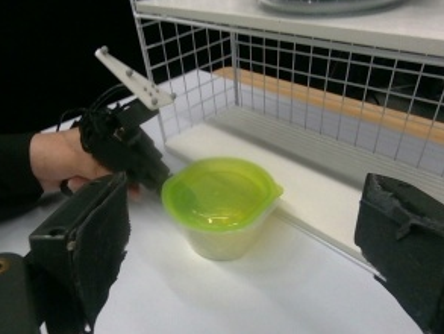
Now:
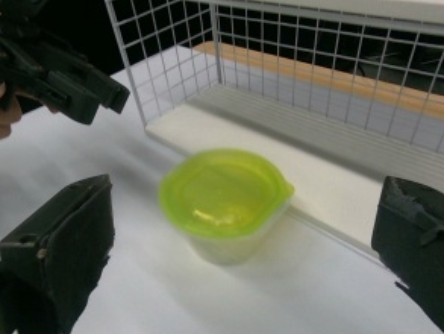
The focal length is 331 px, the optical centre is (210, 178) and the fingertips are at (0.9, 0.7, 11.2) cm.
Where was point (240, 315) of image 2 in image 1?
[233, 307]
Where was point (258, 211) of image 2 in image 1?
[249, 211]
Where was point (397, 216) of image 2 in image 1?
[377, 211]
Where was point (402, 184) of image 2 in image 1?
[382, 181]
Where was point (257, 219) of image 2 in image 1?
[248, 217]
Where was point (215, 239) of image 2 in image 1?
[208, 231]
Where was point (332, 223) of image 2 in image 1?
[321, 228]
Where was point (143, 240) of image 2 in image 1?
[152, 240]
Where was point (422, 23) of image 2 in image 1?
[426, 55]
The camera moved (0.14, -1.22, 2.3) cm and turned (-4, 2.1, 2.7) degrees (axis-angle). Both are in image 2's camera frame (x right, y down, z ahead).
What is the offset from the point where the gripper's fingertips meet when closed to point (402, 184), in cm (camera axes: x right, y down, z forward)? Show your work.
In image 1: (382, 181)
Lens distortion: small
With the camera's turn undone = (382, 181) rotated by (4, -2.1, -2.7) degrees = (367, 150)
Parallax in x = 367 − 402 = -35 px
Pixels from centre = 367 − 210 = 157 px
Depth = (focal length × move right − pixels from centre × move ahead) / parallax = (331 × 0.14 − 157 × 2.3) / (-35) = (46.34 − 361.1) / (-35) = -314.76 / (-35) = 9.0 cm
Right of the camera = (x − centre x) × depth / focal length = (402 − 210) × 9.0 / 331 = 5.2 cm
Down from the camera = (y − centre y) × depth / focal length = (184 − 178) × 9.0 / 331 = 0.2 cm
From the fingertips = (right, down, depth) − fingertips = (5.2, 0.2, 9.0) − (0.9, 0.7, 11.2) = (4.3, -0.5, -2.2) cm
Between the fingers? maybe
